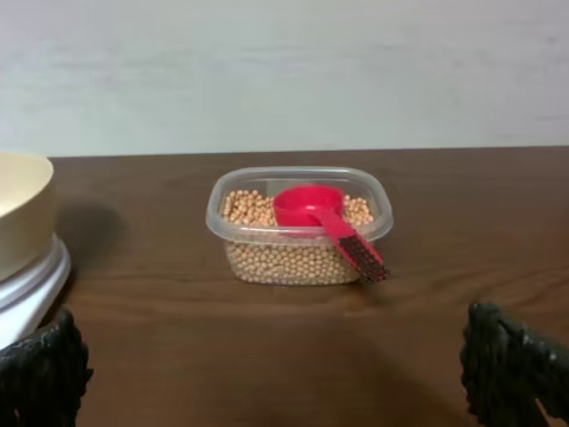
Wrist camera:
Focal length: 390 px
Input: Report the depth value at point column 447, row 223. Measure in millimetres. Answer in a sentence.
Output: Point column 447, row 223 sits about 446 mm away.
Input: Range to point column 516, row 206 in millimetres? Tell me briefly.
Output: Approximately 480 mm.
Input: Distance of point column 151, row 128 relative to point column 2, row 87 in millimetres? Tell me briefly.
Output: About 216 mm.
Input: I need to know which of point column 151, row 128 and point column 186, row 216 is farther from the camera. Answer in a sentence.
Output: Point column 151, row 128 is further.
Input: Of point column 2, row 87 and point column 174, row 377, is the latter farther from the camera?
Output: No
Input: How far from the camera would you say point column 44, row 80 is in millimetres? Tell me briefly.
Output: About 534 mm from the camera.
